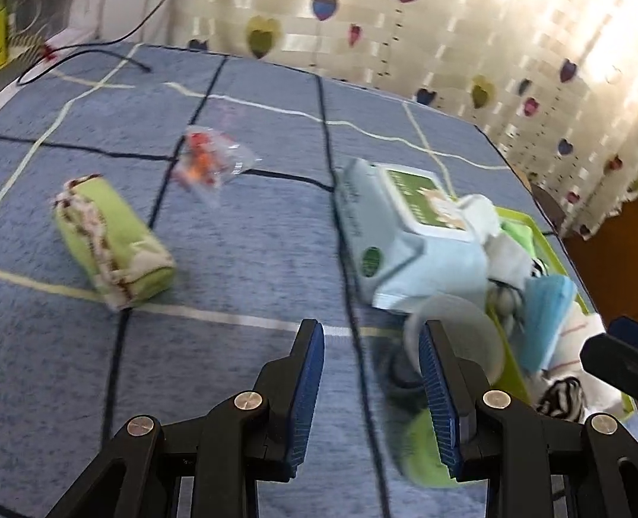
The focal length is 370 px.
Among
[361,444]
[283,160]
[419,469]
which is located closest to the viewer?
[419,469]

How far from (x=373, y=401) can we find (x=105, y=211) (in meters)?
0.226

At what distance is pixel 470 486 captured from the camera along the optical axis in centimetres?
20.0

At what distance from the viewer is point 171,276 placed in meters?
0.230

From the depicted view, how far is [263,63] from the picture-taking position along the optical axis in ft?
1.739

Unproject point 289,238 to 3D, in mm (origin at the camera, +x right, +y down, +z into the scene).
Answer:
(-25, -17, 305)

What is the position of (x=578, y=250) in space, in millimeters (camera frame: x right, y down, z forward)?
(844, -17, 979)

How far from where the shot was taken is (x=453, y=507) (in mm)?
189

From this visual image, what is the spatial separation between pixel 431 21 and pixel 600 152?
613 mm

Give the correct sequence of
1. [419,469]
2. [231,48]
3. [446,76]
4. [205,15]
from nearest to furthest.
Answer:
[419,469], [205,15], [231,48], [446,76]

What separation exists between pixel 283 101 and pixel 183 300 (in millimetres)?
339

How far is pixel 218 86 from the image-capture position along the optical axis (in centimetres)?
44.4

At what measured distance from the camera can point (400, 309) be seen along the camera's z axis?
0.827ft

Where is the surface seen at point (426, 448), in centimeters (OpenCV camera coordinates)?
(5.7, 10.8, 17.9)

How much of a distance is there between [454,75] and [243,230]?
23.29 inches

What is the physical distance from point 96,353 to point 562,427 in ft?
0.777

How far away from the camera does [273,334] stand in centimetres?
24.5

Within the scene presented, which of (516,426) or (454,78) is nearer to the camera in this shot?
(516,426)

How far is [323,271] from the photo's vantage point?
0.961 feet

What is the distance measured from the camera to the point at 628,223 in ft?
2.646

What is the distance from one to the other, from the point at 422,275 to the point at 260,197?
16.3 cm

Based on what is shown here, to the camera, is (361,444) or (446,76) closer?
(361,444)

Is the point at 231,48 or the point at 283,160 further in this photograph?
the point at 231,48
